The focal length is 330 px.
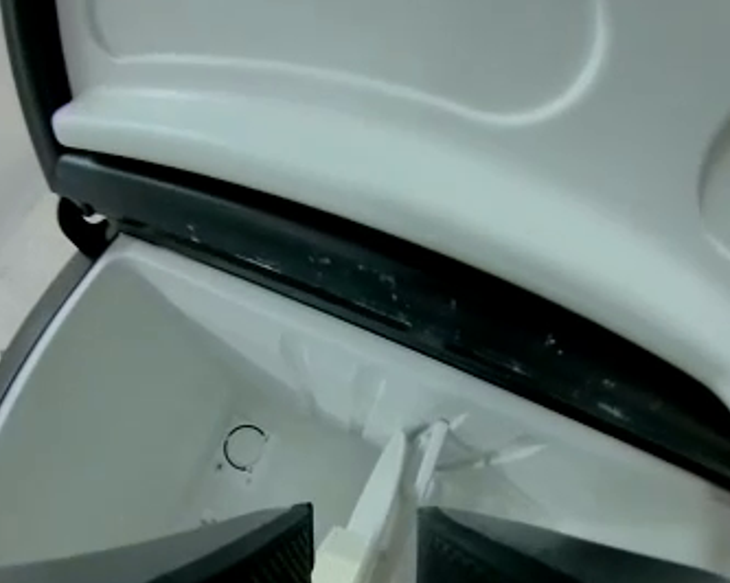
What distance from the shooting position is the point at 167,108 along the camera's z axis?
0.089 metres

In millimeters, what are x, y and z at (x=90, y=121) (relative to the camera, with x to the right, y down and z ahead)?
(-96, -64, 94)

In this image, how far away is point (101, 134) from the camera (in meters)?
0.095

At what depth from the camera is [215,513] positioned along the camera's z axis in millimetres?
258

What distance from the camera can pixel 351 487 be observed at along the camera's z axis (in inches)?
10.87

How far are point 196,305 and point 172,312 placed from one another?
0.037m

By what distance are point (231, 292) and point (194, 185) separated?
0.198 feet

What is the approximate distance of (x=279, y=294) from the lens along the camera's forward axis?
0.143 m

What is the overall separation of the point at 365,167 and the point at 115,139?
0.292 feet

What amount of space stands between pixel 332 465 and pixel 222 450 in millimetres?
113

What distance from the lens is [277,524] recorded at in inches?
2.98

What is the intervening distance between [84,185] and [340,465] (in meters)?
0.291

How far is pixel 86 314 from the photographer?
0.144m

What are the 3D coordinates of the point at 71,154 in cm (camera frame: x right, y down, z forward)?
(-11.9, -6.1, 10.7)

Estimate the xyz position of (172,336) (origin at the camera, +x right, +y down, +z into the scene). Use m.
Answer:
(-0.132, 0.028, 0.205)

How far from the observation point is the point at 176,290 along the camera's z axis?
0.168m

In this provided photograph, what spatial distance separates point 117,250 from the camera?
15.6 cm

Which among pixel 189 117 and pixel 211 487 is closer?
pixel 189 117

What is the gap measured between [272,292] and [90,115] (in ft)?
0.331
